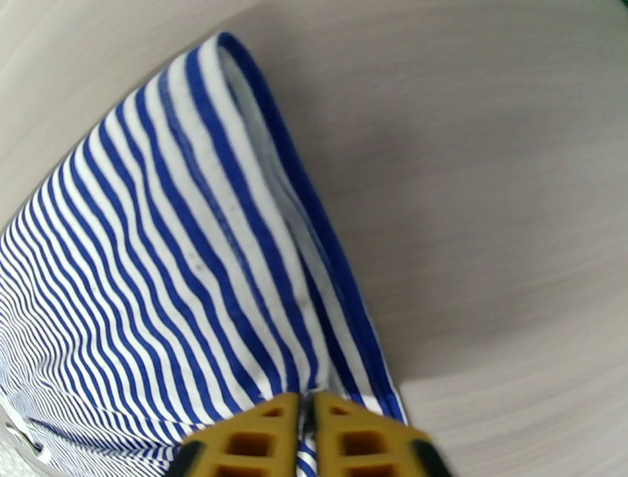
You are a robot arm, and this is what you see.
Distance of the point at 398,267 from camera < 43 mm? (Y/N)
N
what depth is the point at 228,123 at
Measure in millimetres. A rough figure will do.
Approx. 74 mm
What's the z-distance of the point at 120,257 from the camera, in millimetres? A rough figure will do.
Approx. 95 mm
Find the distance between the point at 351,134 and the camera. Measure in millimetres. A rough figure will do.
Approx. 76 mm
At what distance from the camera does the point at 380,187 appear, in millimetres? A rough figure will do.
Approx. 79 mm
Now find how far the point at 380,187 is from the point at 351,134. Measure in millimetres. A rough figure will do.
Approx. 15 mm
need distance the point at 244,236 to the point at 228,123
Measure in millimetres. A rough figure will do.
Approx. 29 mm
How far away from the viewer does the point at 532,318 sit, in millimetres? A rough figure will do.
Approx. 82 mm
